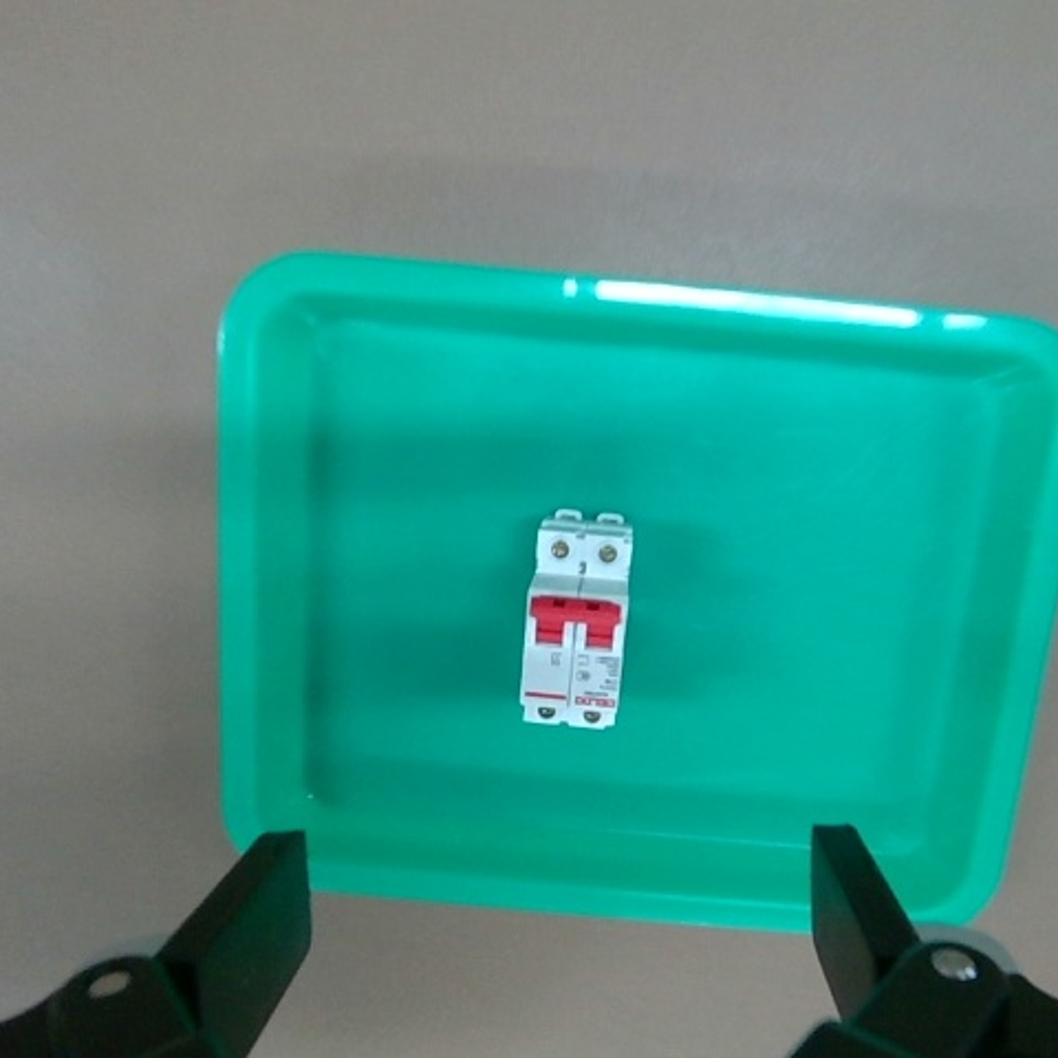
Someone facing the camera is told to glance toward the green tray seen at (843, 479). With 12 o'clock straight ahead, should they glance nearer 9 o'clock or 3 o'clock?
9 o'clock

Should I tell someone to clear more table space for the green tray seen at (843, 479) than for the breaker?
yes

